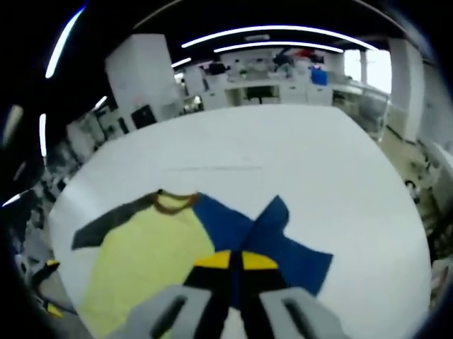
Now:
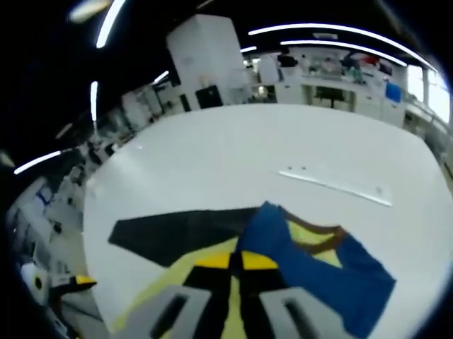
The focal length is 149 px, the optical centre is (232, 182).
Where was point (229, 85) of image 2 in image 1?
[161, 102]
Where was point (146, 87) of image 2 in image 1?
[87, 114]
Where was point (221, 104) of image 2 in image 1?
[155, 121]
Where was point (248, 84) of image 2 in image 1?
[178, 98]
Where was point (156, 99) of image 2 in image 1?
[98, 125]
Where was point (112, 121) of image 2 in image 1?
[60, 156]
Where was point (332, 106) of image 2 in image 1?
[260, 103]
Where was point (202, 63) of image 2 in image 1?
[135, 85]
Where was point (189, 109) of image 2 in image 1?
[127, 131]
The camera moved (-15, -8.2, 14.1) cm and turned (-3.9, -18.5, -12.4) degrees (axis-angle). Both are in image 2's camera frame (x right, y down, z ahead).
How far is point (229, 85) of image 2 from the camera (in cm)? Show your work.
In image 1: (161, 102)
Lens distortion: too large to triangulate
Estimated depth ≈ 218.9 cm
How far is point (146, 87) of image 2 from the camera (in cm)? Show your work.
In image 1: (87, 114)
Lens distortion: too large to triangulate
Estimated depth ≈ 397.1 cm
